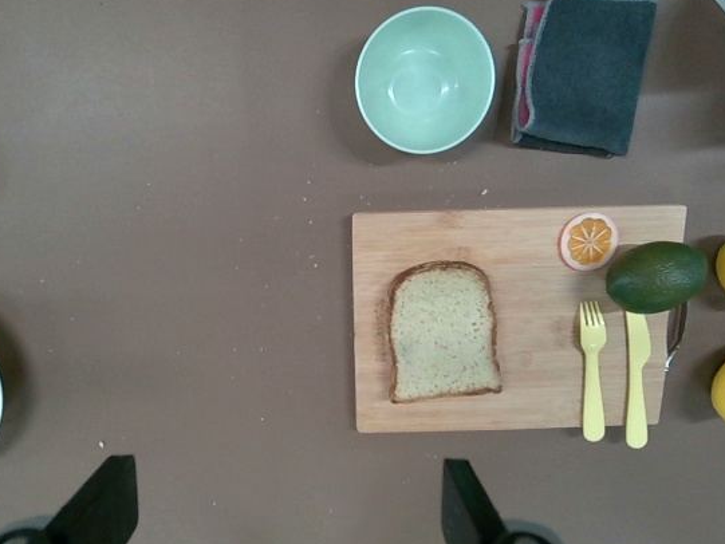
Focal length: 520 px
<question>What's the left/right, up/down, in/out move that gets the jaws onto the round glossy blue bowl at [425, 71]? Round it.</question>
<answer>Right 10 centimetres, up 22 centimetres and forward 34 centimetres.</answer>
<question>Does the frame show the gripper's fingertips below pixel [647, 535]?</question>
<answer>No.</answer>
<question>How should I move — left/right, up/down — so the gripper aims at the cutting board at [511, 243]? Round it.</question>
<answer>Right 20 centimetres and up 6 centimetres.</answer>
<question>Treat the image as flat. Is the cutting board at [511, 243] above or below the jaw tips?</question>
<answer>Above.</answer>
